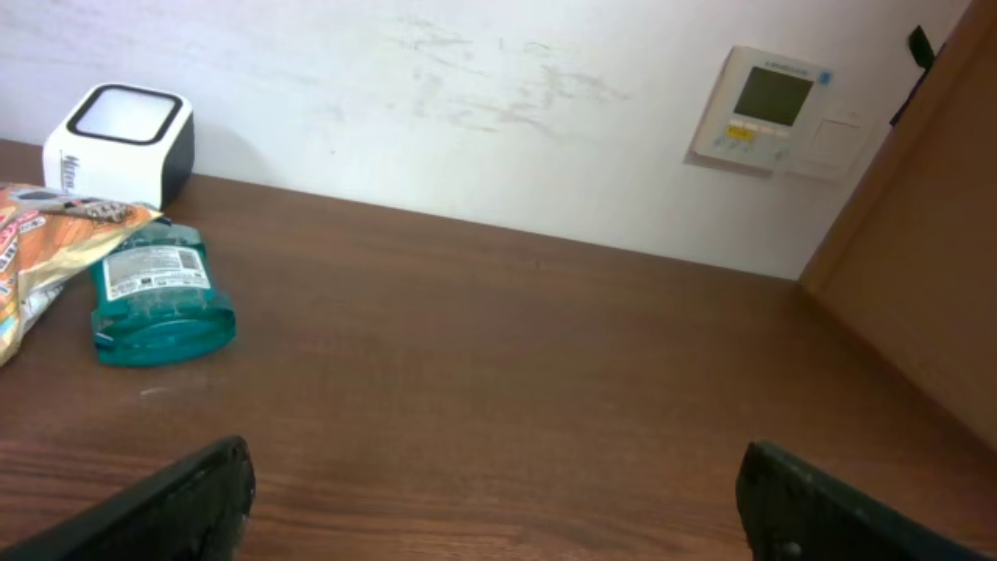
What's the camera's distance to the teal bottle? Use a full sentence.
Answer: The teal bottle lies at roughly 0.324 metres from the camera.
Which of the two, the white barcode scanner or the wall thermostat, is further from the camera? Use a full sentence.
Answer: Of the white barcode scanner and the wall thermostat, the camera is farther from the wall thermostat.
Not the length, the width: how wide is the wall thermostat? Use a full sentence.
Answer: To fit around the wall thermostat, the fingers should spread 0.131 metres.
